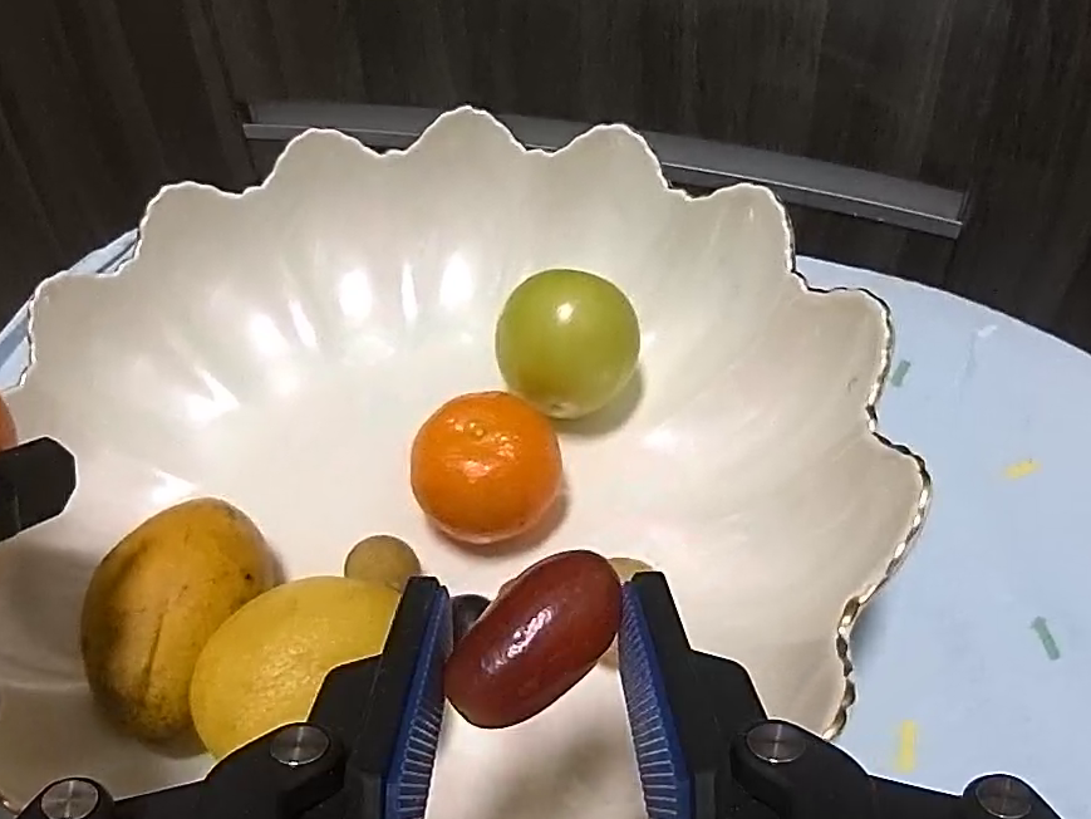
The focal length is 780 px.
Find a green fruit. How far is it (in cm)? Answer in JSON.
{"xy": [566, 342], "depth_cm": 23.8}
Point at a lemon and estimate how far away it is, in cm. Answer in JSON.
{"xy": [259, 677], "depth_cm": 15.4}
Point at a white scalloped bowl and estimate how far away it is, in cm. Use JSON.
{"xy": [266, 359], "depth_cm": 28.9}
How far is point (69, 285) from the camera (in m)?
0.245
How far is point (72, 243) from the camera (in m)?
0.843
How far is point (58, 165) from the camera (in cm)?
74.4
